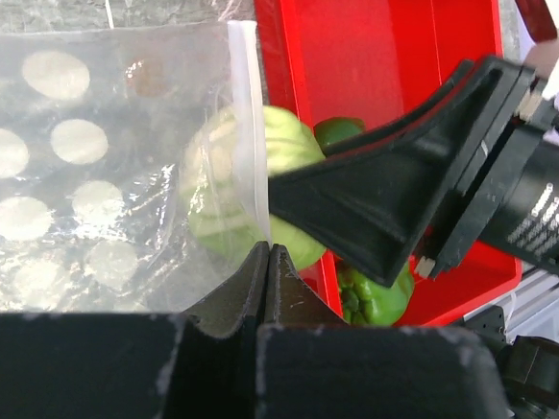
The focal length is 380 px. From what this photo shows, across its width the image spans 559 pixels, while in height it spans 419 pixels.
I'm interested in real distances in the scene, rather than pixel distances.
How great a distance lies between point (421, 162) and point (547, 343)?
39.0cm

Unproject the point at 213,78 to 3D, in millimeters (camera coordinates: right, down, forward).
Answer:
(-59, -118, 337)

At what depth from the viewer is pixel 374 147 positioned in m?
0.158

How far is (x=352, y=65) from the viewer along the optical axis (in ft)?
1.350

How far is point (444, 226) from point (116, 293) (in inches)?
9.55

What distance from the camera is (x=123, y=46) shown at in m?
0.303

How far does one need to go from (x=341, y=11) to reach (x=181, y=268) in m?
0.317

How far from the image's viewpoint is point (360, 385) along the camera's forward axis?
30mm

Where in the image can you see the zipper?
[246,100]

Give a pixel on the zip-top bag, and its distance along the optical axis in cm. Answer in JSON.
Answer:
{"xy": [78, 167], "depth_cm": 28.3}

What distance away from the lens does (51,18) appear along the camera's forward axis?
280 millimetres

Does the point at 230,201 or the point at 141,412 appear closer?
the point at 141,412

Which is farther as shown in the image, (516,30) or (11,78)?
(516,30)

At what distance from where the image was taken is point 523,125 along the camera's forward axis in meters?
0.136

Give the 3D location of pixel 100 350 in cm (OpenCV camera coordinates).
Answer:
(-1.5, 1.2, 3.2)

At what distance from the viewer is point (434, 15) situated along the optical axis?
0.469 metres

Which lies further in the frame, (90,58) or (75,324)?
(90,58)

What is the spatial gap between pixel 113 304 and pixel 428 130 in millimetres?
260

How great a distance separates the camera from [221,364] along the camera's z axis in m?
0.047
